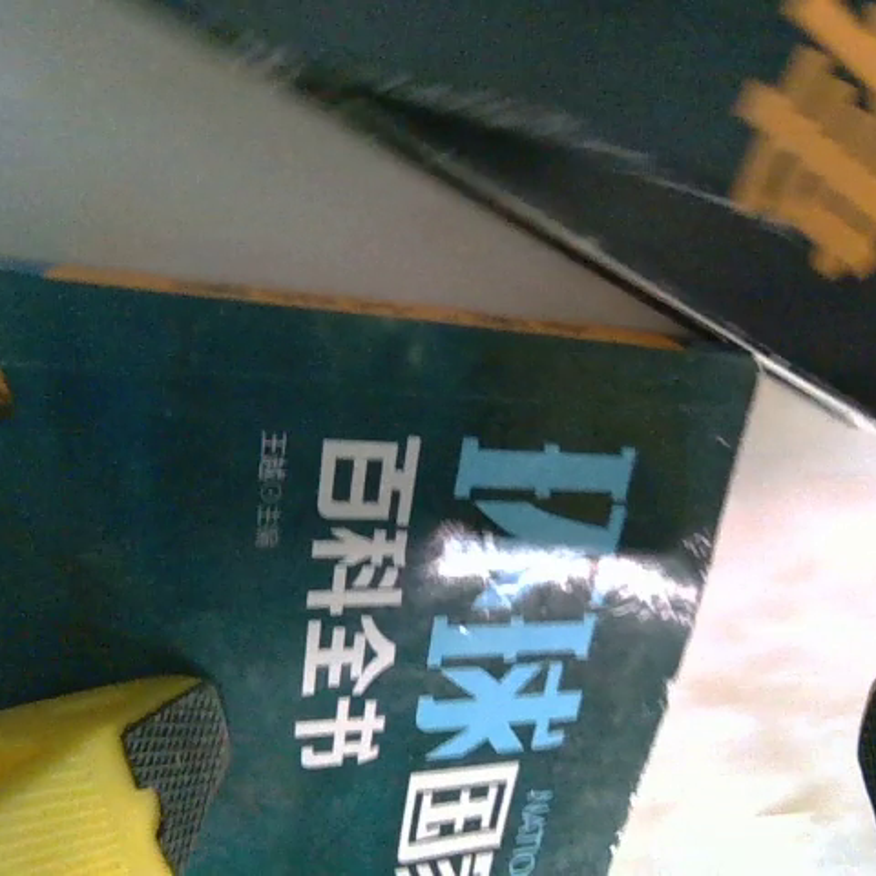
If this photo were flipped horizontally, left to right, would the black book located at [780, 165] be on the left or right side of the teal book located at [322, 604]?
left
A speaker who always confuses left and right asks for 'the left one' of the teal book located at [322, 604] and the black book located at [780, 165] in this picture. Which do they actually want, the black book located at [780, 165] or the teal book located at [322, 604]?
the black book
